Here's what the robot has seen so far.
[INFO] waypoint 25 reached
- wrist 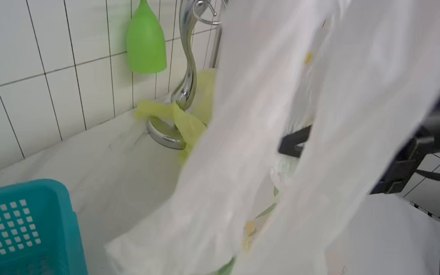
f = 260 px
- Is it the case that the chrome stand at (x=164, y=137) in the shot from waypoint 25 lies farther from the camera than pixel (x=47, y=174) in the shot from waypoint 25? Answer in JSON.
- {"answer": true}
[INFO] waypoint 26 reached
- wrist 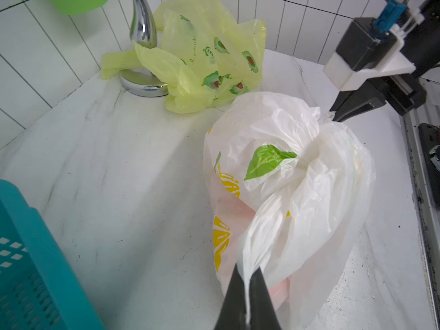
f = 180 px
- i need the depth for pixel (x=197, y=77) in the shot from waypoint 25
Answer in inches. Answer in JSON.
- {"answer_in": 23.6}
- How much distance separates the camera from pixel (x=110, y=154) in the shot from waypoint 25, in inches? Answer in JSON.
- {"answer_in": 19.7}
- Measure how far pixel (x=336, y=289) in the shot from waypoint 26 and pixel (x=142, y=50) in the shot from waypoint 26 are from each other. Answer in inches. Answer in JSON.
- {"answer_in": 17.6}
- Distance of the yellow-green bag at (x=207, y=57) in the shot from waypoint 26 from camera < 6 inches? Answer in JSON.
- {"answer": false}
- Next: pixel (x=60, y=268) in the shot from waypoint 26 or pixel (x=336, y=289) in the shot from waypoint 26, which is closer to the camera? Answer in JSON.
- {"answer": "pixel (x=60, y=268) in the shot from waypoint 26"}
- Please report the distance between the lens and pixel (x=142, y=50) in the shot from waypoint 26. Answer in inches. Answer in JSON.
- {"answer_in": 12.9}
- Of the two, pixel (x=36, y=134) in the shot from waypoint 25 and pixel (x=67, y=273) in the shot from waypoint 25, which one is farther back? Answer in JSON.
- {"answer": "pixel (x=36, y=134) in the shot from waypoint 25"}
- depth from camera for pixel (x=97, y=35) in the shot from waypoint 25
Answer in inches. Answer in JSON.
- {"answer_in": 19.0}
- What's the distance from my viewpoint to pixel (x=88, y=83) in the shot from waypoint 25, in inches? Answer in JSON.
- {"answer_in": 20.0}
